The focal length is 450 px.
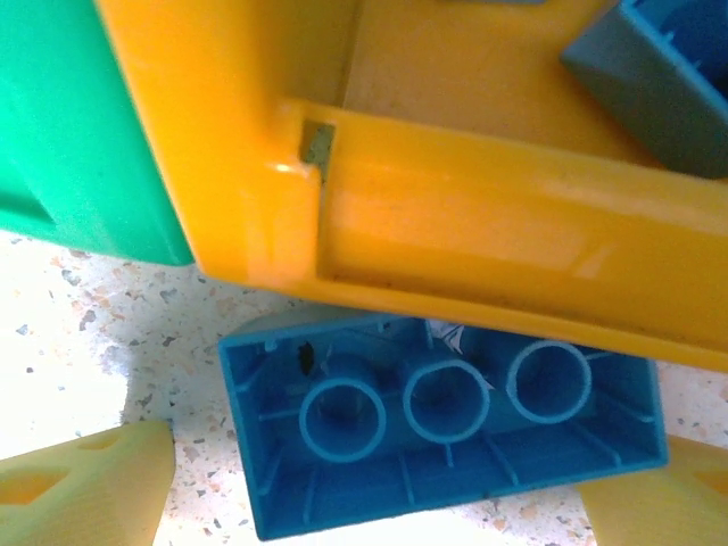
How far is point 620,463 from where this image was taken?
71mm

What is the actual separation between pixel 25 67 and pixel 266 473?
64 mm

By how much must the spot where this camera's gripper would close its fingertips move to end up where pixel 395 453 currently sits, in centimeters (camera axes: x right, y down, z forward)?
(0.4, -0.2, -1.0)

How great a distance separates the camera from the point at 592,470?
0.236ft

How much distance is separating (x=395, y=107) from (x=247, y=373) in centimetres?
5.3

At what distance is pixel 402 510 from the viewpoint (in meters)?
0.07

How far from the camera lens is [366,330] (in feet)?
0.28

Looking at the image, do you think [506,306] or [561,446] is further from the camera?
[561,446]

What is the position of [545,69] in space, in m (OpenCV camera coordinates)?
(0.033, -0.038, 0.080)

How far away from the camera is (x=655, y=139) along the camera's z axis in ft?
0.24

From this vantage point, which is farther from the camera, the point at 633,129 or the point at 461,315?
the point at 633,129

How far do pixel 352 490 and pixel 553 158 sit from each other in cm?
6.1

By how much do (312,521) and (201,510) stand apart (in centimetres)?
4.1

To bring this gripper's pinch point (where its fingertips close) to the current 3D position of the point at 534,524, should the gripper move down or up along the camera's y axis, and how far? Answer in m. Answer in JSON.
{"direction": "down", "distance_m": 0.019}

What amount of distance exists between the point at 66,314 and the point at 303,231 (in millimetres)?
73

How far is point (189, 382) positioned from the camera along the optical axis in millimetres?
93

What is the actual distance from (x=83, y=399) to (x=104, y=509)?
0.104 ft

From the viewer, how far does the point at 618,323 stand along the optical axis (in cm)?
5.4

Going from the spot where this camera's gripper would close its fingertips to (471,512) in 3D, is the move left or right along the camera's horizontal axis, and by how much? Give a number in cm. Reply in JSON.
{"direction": "right", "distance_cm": 2.2}

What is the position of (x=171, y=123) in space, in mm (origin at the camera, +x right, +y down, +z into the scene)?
(-16, -12, 36)

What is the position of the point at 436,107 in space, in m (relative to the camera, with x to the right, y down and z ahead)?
(0.013, -0.031, 0.081)

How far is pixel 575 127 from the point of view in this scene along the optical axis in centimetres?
8.1

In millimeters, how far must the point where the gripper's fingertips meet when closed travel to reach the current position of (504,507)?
33

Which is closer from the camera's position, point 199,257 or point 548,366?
point 199,257

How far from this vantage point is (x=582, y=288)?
0.05 meters
